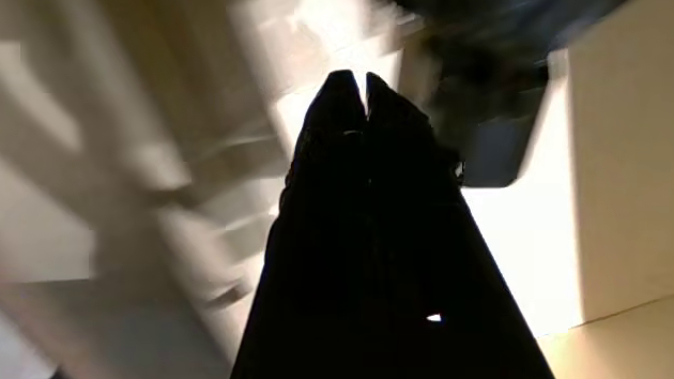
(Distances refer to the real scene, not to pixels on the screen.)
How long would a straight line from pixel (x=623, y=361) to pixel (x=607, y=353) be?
Just about 0.7 cm.
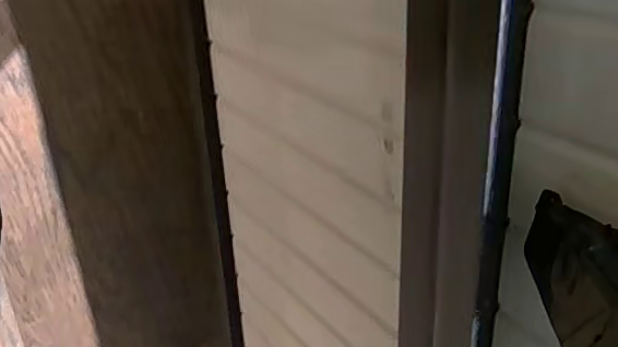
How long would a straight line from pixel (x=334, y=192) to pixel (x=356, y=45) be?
Just about 5.0 cm.
